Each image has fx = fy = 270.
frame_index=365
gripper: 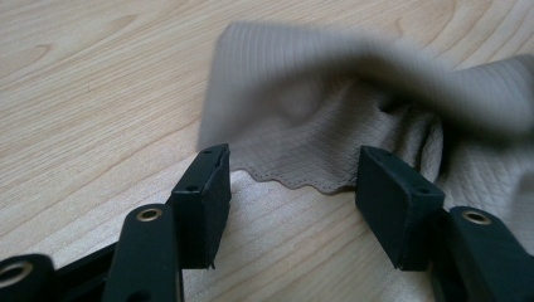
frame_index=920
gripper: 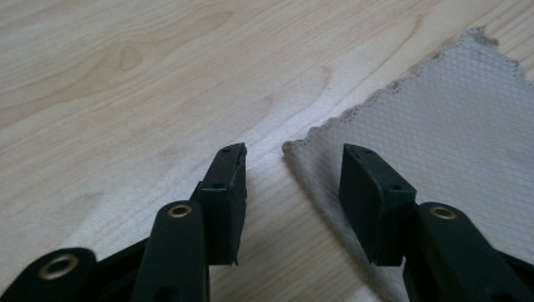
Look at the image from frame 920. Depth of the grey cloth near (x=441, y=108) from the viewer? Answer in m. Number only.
0.127
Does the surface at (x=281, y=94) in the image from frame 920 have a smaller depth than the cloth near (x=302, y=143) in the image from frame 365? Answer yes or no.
no
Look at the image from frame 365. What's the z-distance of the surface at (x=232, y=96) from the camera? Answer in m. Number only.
0.113
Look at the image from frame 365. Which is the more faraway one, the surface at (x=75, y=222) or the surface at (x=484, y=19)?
surface at (x=484, y=19)
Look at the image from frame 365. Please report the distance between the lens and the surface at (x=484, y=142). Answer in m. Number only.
0.101
